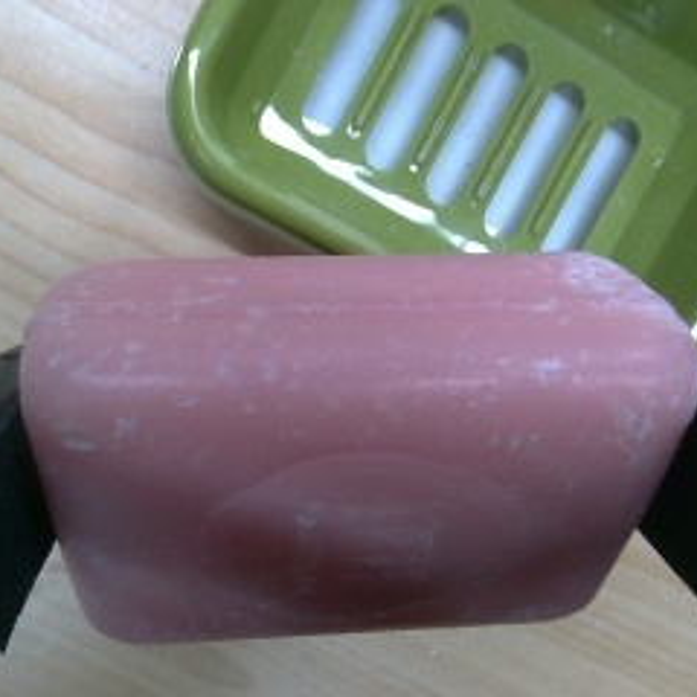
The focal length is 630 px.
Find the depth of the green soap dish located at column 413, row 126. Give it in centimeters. 14.7 cm or so.
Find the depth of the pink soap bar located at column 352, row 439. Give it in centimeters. 6.3 cm or so.
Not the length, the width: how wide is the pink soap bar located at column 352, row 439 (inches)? Approximately 1.8 in.
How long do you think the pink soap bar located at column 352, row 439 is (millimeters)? around 68 mm
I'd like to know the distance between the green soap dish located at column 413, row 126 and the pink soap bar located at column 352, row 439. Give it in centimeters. Roughly 10.6 cm.
